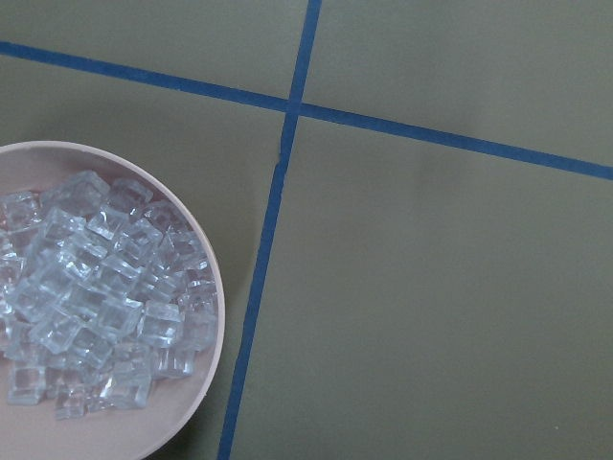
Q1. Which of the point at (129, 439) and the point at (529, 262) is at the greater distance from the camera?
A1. The point at (529, 262)

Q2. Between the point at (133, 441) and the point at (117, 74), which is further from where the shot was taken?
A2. The point at (117, 74)

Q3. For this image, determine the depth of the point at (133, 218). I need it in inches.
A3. Approx. 11.7in

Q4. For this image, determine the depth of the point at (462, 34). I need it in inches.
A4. Approx. 13.6in

